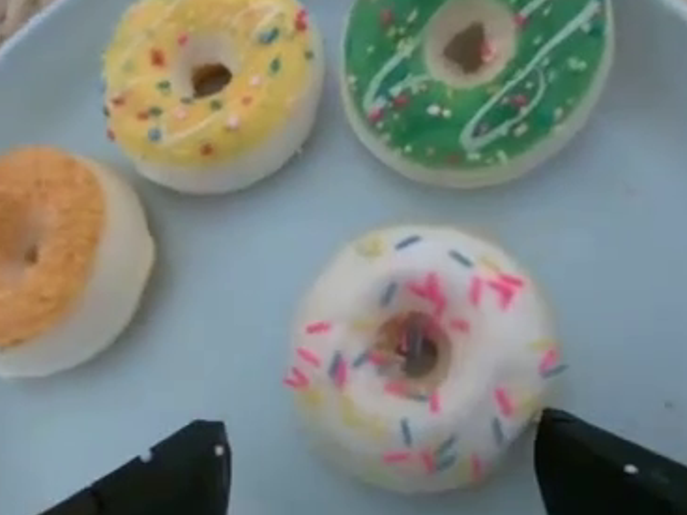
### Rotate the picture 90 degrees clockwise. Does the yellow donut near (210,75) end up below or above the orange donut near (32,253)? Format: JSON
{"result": "below"}

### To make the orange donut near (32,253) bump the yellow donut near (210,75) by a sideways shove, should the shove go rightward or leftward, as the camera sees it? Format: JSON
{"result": "rightward"}

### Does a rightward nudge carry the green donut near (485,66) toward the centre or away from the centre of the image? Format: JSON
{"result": "away from the centre"}

